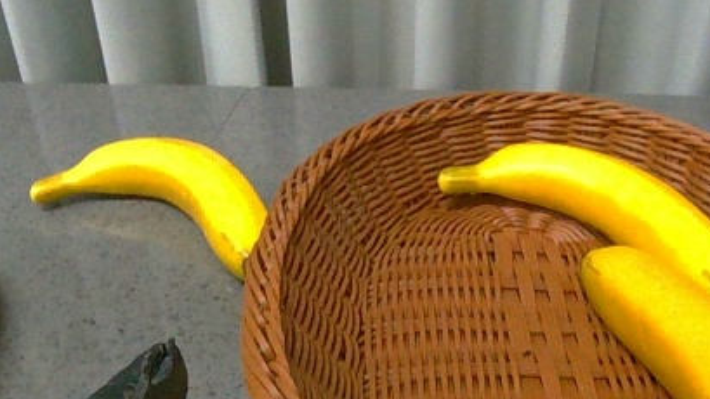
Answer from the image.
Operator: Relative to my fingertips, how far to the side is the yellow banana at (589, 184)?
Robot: right 10.3 centimetres
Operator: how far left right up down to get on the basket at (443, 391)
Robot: right 1.5 centimetres, down 14.6 centimetres
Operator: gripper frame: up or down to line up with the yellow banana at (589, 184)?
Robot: down
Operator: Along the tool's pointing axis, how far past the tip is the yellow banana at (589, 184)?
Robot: around 26.1 centimetres
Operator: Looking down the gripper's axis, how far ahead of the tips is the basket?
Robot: around 13.7 centimetres
